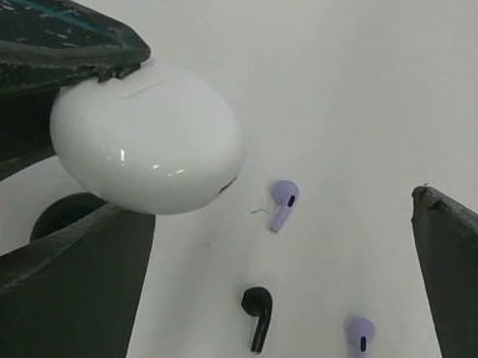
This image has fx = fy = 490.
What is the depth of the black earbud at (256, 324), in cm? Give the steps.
Real span ≈ 3.2 cm
Opposite edges: (256, 286), (256, 352)
Span in pixels = 352 - 286 = 66 px
Distance = focal length × real span / span in pixels = 490 × 3.2 / 66 = 23.8 cm
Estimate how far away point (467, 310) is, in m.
0.105
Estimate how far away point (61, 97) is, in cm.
11.2
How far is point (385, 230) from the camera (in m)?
0.322
